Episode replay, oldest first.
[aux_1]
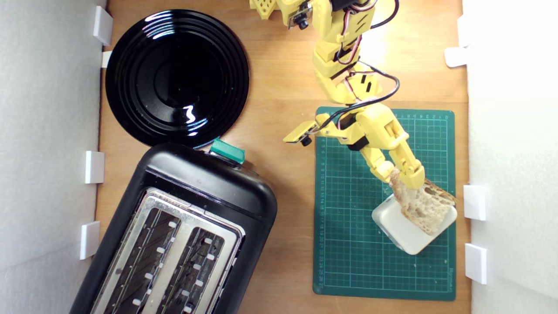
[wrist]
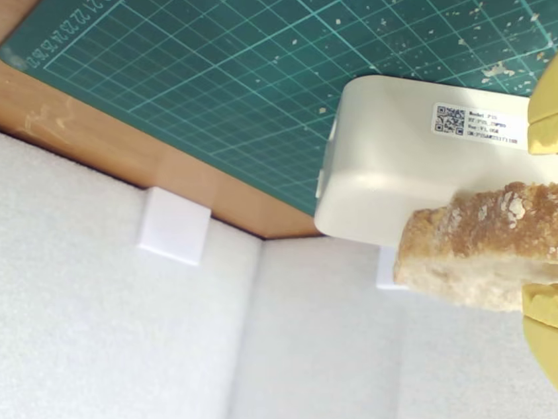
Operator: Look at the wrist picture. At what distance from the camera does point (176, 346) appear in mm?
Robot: 534 mm
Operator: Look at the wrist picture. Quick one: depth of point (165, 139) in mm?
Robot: 394 mm
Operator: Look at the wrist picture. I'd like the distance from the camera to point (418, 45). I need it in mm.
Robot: 238 mm
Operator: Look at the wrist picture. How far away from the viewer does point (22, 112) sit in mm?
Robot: 404 mm
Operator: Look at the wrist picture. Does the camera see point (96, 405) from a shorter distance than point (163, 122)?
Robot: no
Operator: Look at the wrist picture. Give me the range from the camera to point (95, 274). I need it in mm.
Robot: 480 mm
